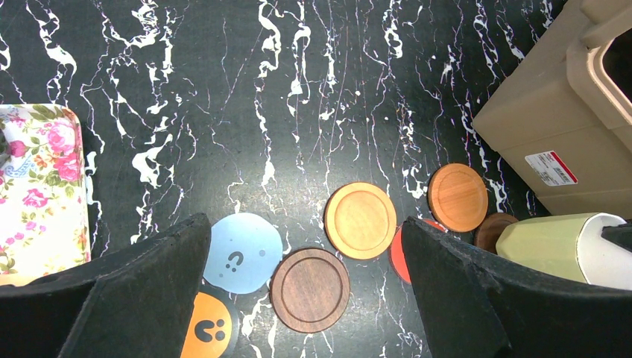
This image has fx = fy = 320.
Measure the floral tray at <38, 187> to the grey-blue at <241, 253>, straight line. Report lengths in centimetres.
About 19.9 centimetres.
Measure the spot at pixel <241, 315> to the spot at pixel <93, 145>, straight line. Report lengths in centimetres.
About 22.8 centimetres.
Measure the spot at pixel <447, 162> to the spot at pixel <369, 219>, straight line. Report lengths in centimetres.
About 14.3 centimetres.
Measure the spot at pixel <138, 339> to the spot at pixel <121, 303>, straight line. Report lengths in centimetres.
About 1.5 centimetres.
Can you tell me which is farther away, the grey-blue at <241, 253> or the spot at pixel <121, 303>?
The grey-blue at <241, 253>.
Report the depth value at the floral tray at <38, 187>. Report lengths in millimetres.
About 297 millimetres.
